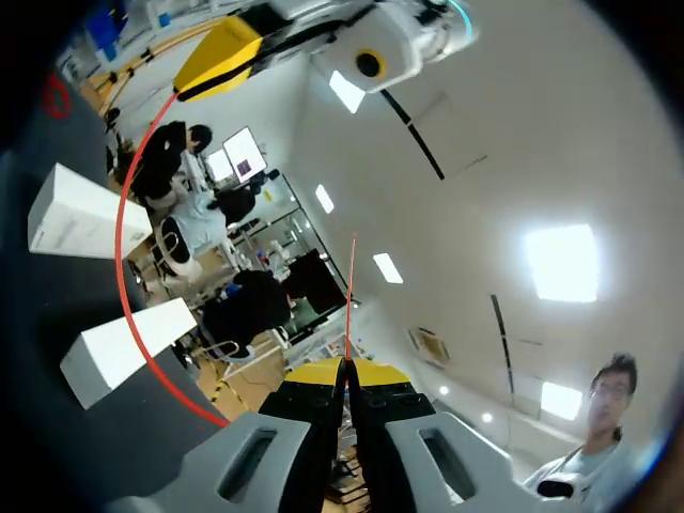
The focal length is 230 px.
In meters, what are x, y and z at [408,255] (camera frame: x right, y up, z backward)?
(0.865, 0.074, -3.106)

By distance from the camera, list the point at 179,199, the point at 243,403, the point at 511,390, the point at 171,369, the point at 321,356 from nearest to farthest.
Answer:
1. the point at 171,369
2. the point at 179,199
3. the point at 243,403
4. the point at 511,390
5. the point at 321,356

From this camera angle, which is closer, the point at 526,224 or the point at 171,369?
the point at 171,369

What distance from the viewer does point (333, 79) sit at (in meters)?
2.104

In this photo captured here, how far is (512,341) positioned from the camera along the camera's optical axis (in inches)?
74.32

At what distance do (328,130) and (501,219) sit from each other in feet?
9.074

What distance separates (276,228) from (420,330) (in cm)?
425.6

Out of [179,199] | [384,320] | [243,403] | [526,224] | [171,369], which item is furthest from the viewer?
[384,320]

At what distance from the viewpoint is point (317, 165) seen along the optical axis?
4178 millimetres

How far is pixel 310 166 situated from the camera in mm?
4536

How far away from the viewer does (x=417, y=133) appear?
175.1 centimetres

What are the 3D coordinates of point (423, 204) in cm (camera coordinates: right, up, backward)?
(81.9, 60.8, -227.6)

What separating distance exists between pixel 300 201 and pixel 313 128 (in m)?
2.555

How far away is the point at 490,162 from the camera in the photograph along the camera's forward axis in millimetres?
1302

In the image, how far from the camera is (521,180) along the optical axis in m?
1.144

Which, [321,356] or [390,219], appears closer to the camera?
[390,219]

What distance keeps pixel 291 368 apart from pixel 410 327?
254.2 cm

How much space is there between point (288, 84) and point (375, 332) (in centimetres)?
503.1

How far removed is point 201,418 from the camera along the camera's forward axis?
0.962 feet

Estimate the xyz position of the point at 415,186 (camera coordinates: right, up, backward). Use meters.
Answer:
(0.720, 0.795, -2.234)

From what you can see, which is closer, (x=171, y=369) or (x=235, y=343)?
(x=171, y=369)

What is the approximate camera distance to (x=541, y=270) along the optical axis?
1239 millimetres

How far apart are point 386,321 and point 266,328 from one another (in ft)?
12.913
